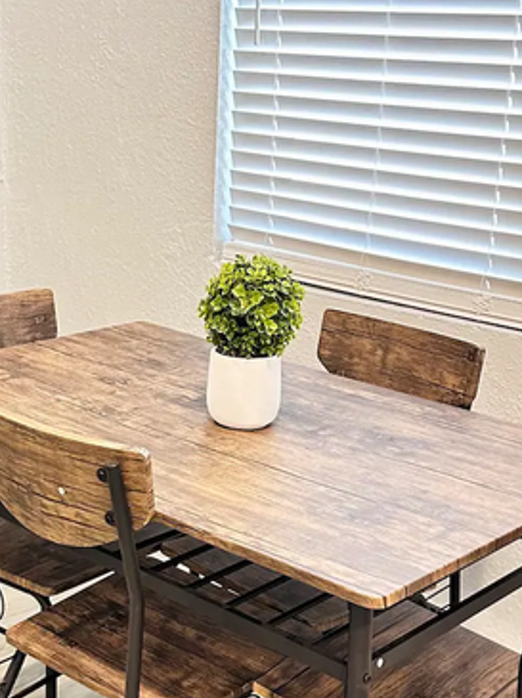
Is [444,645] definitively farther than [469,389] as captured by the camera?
No

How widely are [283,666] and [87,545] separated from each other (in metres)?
0.41

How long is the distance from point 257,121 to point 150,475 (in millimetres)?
1705

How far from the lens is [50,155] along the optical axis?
367 centimetres

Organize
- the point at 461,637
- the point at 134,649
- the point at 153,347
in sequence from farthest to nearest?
1. the point at 153,347
2. the point at 461,637
3. the point at 134,649

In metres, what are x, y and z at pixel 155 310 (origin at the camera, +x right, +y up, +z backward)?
(-0.31, 0.11, -3.46)

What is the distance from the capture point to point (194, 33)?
127 inches

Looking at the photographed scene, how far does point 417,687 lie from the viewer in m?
1.85

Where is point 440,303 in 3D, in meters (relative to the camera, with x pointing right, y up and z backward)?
(0.42, 0.11, -2.82)

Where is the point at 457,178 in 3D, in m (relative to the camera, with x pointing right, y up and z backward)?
(0.45, 0.39, -2.75)

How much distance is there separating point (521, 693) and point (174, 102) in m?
2.12

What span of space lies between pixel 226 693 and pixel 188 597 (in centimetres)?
18

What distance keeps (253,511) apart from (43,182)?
2245 mm

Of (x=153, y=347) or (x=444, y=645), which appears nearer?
(x=444, y=645)

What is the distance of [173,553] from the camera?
230 centimetres

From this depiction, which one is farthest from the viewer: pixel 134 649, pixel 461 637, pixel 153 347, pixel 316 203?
pixel 316 203

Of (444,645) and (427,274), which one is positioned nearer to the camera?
(444,645)

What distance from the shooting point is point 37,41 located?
364 cm

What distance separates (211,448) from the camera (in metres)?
1.96

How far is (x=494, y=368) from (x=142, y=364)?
846mm

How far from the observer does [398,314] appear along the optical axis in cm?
290

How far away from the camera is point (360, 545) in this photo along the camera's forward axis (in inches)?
63.7

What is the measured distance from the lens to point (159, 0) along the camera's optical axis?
328 centimetres
